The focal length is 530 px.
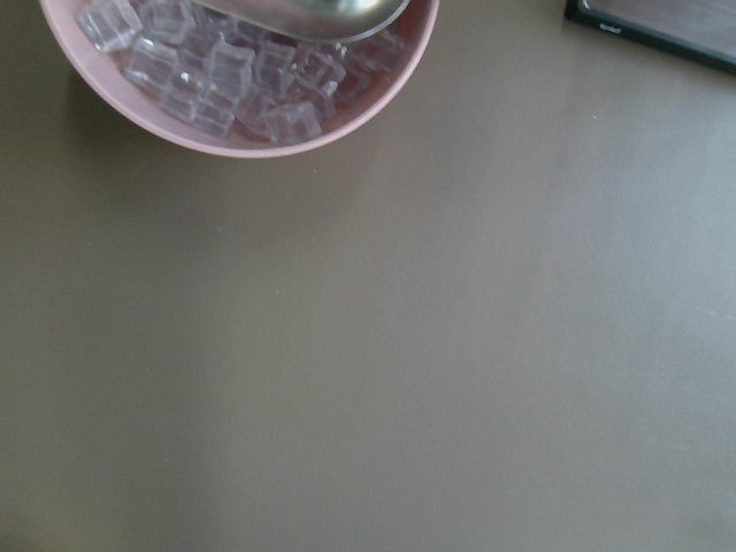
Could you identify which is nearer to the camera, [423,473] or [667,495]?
[423,473]

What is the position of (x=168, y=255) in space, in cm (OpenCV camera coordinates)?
(-13.7, -1.3, 36.2)

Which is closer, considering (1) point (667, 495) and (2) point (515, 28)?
(2) point (515, 28)

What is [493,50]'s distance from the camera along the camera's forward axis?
15.20 inches

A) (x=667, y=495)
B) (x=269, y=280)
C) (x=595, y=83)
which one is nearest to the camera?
(x=269, y=280)

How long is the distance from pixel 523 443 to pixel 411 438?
0.090 metres

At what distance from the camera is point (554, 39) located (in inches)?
15.46

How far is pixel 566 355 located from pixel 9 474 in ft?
1.329

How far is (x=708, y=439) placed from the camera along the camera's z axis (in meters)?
0.438

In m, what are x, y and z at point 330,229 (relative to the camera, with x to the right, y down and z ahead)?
(-0.028, -0.032, 0.378)

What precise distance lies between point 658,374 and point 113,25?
1.490ft

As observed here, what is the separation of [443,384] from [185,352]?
187 mm

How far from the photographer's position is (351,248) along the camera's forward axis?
38.1 cm

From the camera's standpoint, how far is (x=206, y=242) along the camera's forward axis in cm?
36.5

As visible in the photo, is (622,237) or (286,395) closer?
(286,395)

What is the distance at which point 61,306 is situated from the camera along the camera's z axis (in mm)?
354

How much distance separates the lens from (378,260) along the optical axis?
38.5 centimetres

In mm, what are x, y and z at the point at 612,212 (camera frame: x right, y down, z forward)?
(187, -48, 410)

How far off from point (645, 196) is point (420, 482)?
0.281m

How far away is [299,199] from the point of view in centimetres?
37.3

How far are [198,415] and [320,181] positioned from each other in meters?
0.185

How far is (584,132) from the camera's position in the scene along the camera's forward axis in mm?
401

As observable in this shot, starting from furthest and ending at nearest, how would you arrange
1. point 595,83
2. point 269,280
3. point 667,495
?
1. point 667,495
2. point 595,83
3. point 269,280
